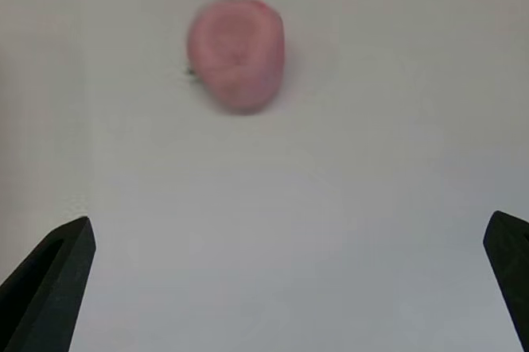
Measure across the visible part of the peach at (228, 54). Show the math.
Real size ≈ 6.2 cm
Edge pixels: (187, 54), (285, 54)
Apparent size = 285 - 187 = 98 px
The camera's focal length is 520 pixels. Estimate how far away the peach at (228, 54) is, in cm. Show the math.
Distance from the camera = focal length × real size / apparent size = 520 × 6.2 / 98 = 32.9 cm
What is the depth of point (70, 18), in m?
0.370
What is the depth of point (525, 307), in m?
0.106
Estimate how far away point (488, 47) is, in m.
0.353
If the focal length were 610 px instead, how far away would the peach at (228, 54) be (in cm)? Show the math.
Distance from the camera = focal length × real size / apparent size = 610 × 6.2 / 98 = 38.6 cm
